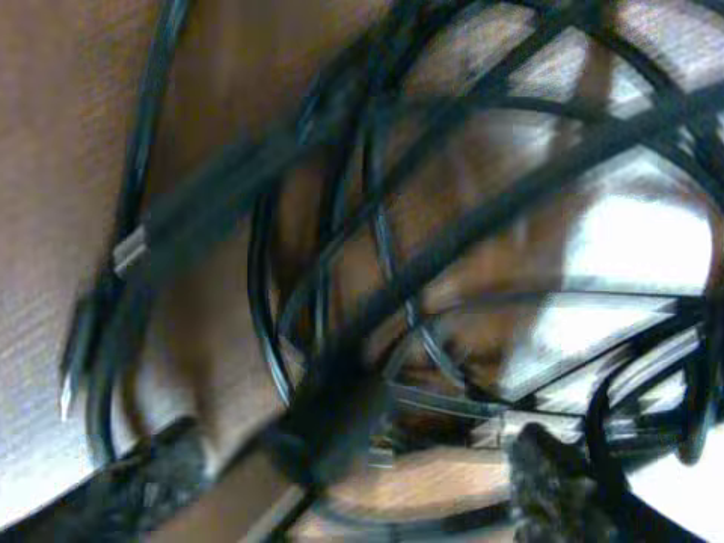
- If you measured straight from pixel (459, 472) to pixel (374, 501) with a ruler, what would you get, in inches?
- It's about 0.9 in.
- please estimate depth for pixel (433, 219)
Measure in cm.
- Depth: 10.0 cm.
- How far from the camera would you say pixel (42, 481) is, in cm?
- Pixel (42, 481) sits about 9.7 cm away.
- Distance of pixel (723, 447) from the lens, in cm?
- Close to 14.3 cm.
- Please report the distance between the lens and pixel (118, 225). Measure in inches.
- About 3.4 in.
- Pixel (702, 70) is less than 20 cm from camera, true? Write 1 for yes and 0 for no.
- 1
